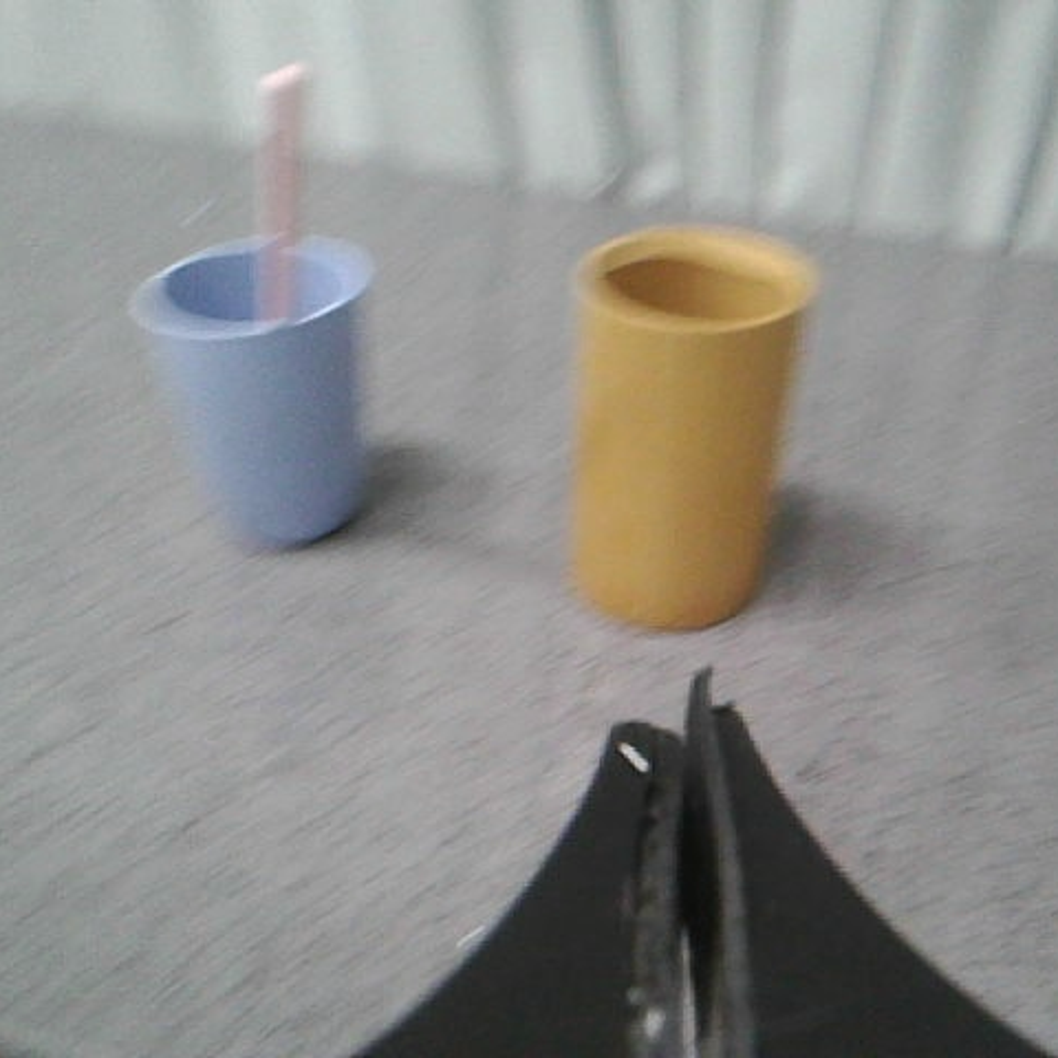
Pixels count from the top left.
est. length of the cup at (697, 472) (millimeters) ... 152
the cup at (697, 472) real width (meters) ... 0.07
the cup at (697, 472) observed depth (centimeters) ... 38
